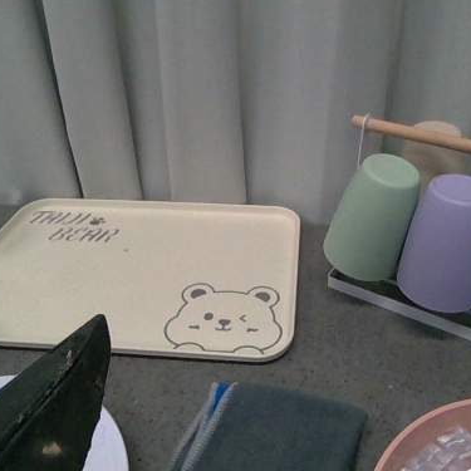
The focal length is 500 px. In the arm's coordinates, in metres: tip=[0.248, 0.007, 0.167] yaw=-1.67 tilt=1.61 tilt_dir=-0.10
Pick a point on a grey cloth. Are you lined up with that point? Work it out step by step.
Grey cloth: pixel (270, 450)
Where the gripper would land, going straight down: below the image
Gap right in the image ≈ -0.011 m
Gap up in the image ≈ 0.167 m
Image right, in the arm's axes = (cos(yaw), sin(yaw)) = (cos(-1.67), sin(-1.67)) = (-0.099, -0.995)
Image up, in the arm's axes = (-sin(yaw), cos(yaw)) = (0.995, -0.099)
Move = gap right · image right + gap up · image up = -0.011 · (-0.099, -0.995) + 0.167 · (0.995, -0.099) = (0.167, -0.006) m
New position = tip + move = (0.248, 0.007) + (0.167, -0.006) = (0.415, 0.001) m
Length of the move = √(0.167² + (-0.006)²) = 0.167 m
Lined up (within 0.02 m)? 0.167 ≥ 0.02, so no
